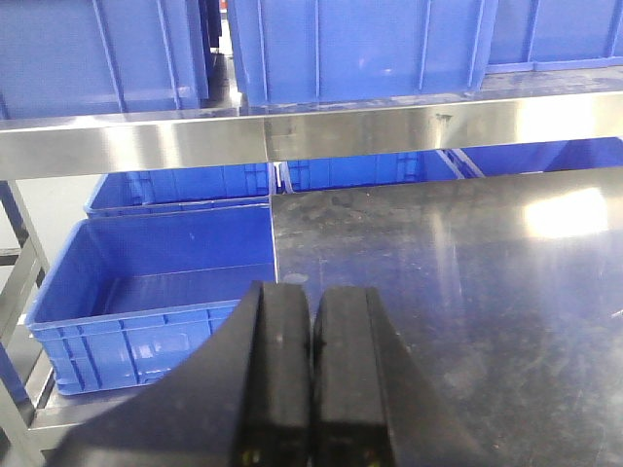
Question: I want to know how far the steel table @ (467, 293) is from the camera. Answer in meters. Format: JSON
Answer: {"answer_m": 0.429}

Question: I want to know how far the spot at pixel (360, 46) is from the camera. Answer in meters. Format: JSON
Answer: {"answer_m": 0.578}

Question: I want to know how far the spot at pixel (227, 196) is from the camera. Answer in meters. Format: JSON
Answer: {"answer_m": 1.419}

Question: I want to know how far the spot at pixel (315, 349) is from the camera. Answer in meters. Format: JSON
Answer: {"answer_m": 0.095}

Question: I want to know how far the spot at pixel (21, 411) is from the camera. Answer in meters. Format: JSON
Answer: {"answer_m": 0.746}

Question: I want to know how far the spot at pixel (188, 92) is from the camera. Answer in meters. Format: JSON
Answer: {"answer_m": 0.570}

